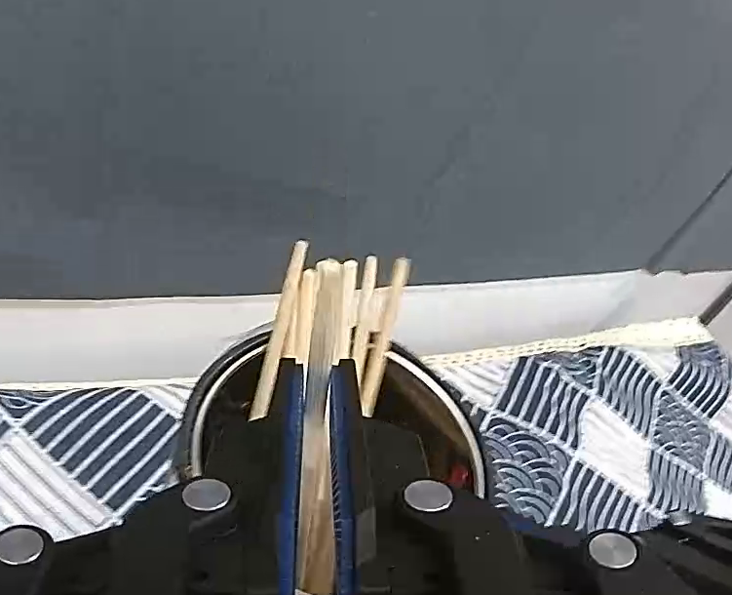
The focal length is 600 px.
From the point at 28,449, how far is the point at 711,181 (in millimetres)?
611

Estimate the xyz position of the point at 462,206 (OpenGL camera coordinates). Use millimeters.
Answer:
(67, 62, -408)

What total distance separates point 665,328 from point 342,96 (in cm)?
46.9

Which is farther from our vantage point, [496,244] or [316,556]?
[496,244]

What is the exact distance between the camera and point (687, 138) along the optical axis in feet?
1.458

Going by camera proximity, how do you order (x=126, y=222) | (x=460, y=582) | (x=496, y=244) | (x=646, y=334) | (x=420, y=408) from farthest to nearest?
(x=646, y=334), (x=496, y=244), (x=126, y=222), (x=420, y=408), (x=460, y=582)

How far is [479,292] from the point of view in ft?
1.686

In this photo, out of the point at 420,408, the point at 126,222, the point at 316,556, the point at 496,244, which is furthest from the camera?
the point at 496,244

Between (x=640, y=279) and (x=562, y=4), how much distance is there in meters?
0.420

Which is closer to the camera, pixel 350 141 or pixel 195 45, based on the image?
pixel 195 45

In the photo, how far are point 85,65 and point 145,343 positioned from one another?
220mm

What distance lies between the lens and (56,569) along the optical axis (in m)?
0.068

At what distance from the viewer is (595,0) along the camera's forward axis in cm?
29.5

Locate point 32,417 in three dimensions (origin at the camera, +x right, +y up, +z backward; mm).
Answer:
(-188, -74, -301)

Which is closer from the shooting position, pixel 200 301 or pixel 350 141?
pixel 350 141

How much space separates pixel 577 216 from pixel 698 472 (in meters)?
0.261

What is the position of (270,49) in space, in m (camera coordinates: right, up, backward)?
(-0.043, 0.114, -0.258)

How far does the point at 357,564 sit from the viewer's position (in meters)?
0.079

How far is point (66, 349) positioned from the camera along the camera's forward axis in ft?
1.239

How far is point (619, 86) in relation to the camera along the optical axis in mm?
361

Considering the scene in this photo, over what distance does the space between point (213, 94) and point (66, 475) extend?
0.219 metres

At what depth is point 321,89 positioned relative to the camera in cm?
28.7

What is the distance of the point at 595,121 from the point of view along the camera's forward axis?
383mm
